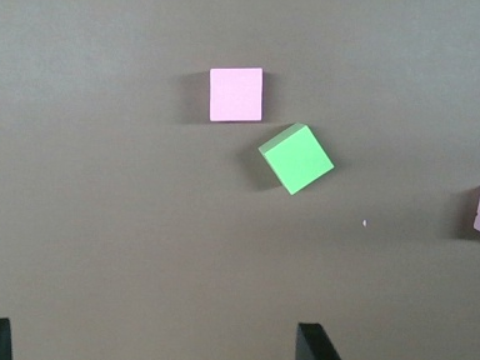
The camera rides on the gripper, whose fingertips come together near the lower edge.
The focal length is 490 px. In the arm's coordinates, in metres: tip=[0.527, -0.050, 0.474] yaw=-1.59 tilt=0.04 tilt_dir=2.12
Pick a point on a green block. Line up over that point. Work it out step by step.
Green block: pixel (294, 153)
Spot straight below the gripper: (189, 172)
Gap right in the image ≈ 0.126 m
Gap up in the image ≈ 0.027 m
Image right, in the arm's axes = (cos(yaw), sin(yaw)) = (cos(-1.59), sin(-1.59)) = (-0.019, -1.000)
Image up, in the arm's axes = (-sin(yaw), cos(yaw)) = (1.000, -0.019)
Move = gap right · image right + gap up · image up = 0.126 · (-0.019, -1.000) + 0.027 · (1.000, -0.019) = (0.025, -0.127) m
Goal = tip + move = (0.527, -0.050) + (0.025, -0.127) = (0.552, -0.177) m
Length of the move = √(0.025² + (-0.127)²) = 0.129 m
Lined up before moving (within 0.02 m)? 0.129 ≥ 0.02, so no
